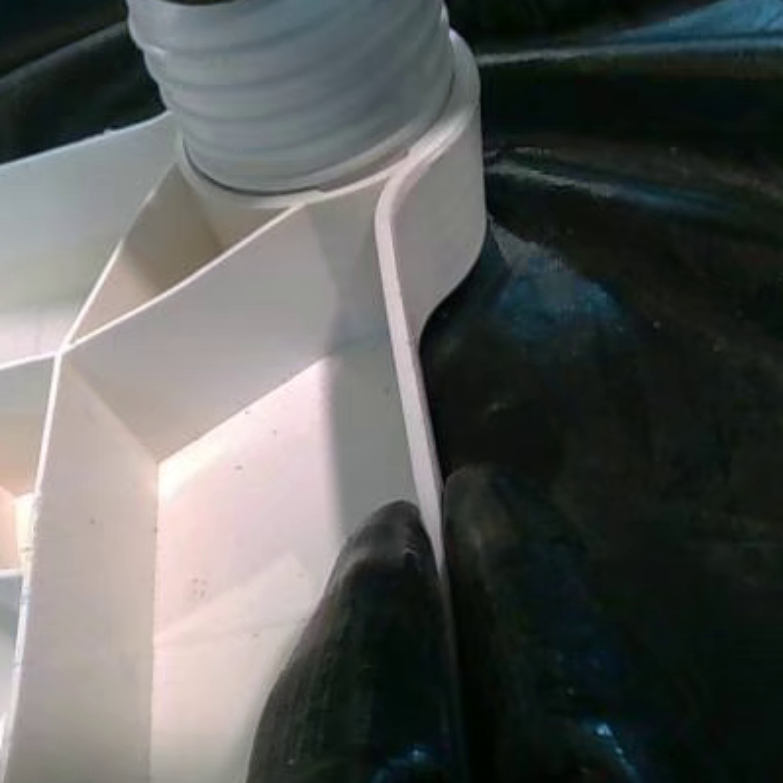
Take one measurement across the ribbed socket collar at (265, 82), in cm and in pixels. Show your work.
True span ~ 4.9 cm
Edges: (161, 97), (451, 57)
Span in the image = sqrt((451 - 161)**2 + (97 - 57)**2) = 293 px
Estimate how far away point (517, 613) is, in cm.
6.8
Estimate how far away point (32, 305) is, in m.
0.21
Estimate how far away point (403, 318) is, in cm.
11.7
